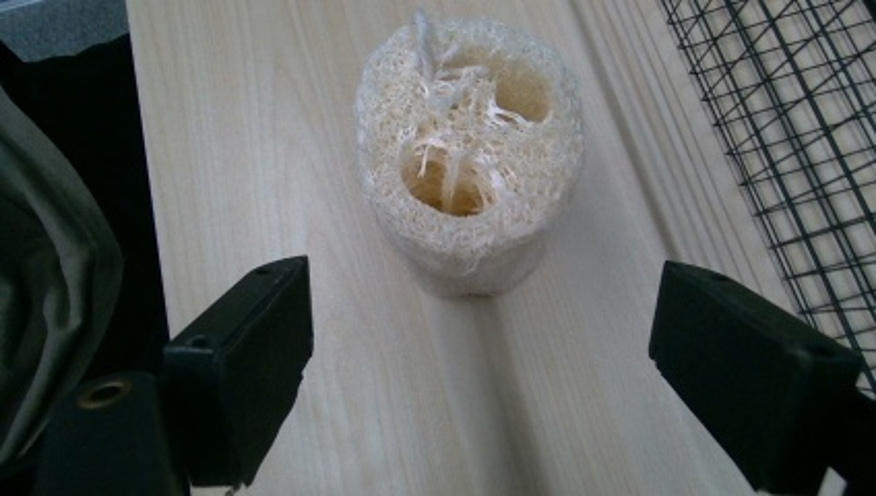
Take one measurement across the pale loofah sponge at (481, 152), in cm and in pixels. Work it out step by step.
Physical size ≈ 5.5 cm
Edges: (358, 152), (581, 152)
Size in pixels = 581 - 358 = 223 px
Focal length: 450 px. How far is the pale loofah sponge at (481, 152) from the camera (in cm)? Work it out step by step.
Depth = focal length · physical size / size in pixels = 450 · 5.5 / 223 = 11.1 cm
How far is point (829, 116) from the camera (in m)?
0.183
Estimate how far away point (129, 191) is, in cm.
31.4
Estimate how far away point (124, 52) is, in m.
0.338
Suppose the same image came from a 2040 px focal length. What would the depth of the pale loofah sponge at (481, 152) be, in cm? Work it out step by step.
Depth = focal length · physical size / size in pixels = 2040 · 5.5 / 223 = 50.3 cm
